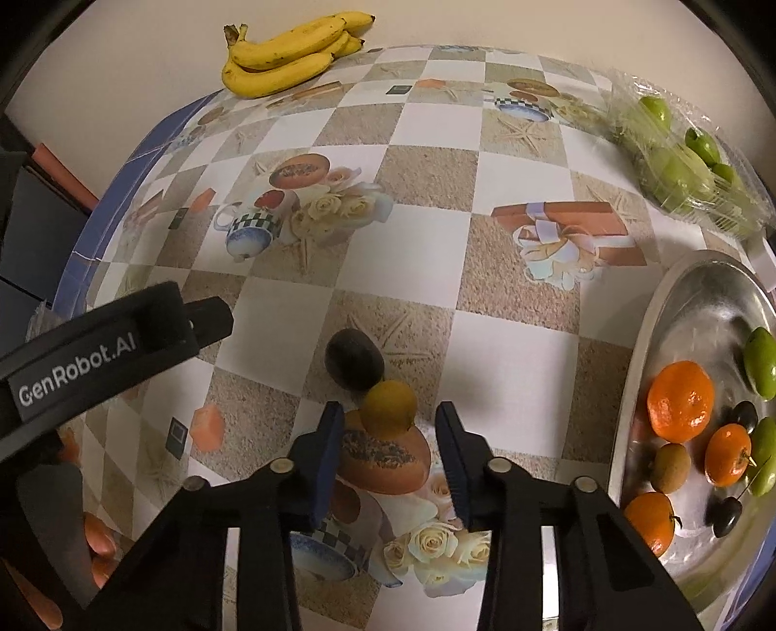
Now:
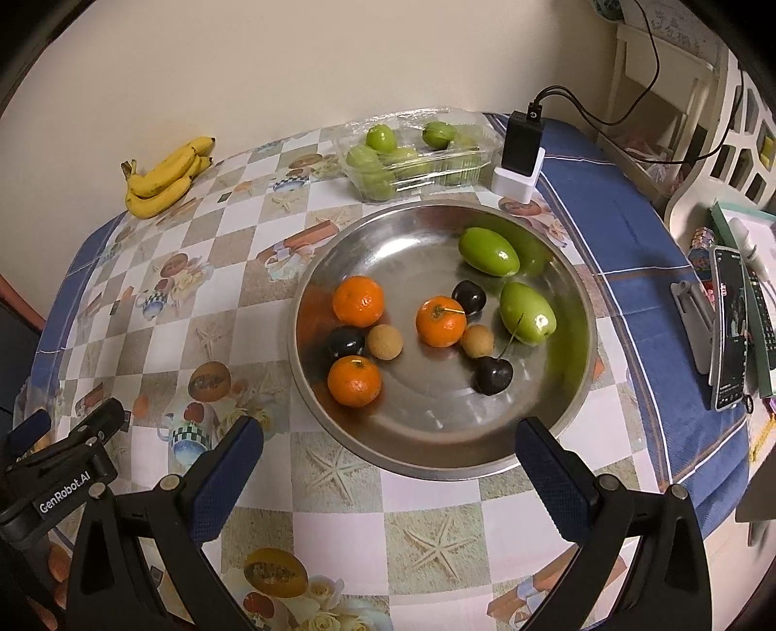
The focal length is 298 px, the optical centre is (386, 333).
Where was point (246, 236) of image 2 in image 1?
[460, 164]
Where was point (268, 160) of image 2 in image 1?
[467, 65]
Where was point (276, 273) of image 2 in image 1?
[538, 266]
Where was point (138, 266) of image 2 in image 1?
[229, 160]
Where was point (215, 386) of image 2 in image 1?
[390, 465]
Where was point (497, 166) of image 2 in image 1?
[764, 238]
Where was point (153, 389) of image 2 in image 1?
[236, 408]
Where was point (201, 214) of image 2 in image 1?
[355, 103]
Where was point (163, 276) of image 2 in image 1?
[275, 185]
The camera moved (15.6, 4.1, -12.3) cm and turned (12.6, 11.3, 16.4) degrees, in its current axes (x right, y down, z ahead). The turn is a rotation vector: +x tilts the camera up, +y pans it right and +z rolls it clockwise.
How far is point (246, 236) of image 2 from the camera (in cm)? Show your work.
In image 1: (460, 164)
Lens distortion: too large to triangulate
Estimated depth ~ 32.1 cm
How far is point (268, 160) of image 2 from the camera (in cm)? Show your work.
In image 1: (467, 65)
Lens distortion: too large to triangulate
Estimated depth ~ 40.6 cm
